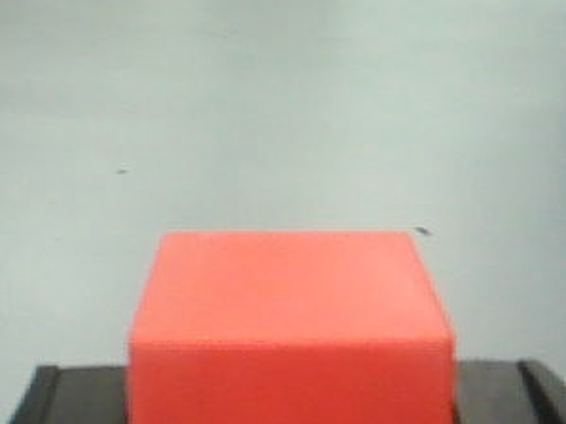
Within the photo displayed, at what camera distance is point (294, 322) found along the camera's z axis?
0.330 feet

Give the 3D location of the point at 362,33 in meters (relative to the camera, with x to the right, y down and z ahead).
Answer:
(0.263, -0.597, 3.091)

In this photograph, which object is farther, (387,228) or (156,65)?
(156,65)

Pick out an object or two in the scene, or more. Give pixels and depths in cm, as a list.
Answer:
- red block [288, 421]: 10.1 cm

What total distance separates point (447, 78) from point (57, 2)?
4.686 ft

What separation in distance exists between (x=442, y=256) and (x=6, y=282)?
0.87 meters

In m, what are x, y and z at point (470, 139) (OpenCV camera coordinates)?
(0.483, -0.190, 2.412)

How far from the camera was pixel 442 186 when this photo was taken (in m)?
2.19

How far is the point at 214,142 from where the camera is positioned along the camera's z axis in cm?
236.8

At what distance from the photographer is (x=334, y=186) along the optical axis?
7.156ft

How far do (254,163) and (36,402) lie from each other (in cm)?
216.8

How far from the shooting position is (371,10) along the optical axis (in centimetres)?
330.5

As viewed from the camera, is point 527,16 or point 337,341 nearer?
point 337,341

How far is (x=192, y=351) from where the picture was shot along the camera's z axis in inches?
3.86

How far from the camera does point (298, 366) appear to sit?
0.10m

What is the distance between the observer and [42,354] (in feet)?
5.38

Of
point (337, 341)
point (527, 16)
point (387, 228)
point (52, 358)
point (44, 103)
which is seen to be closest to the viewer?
point (337, 341)
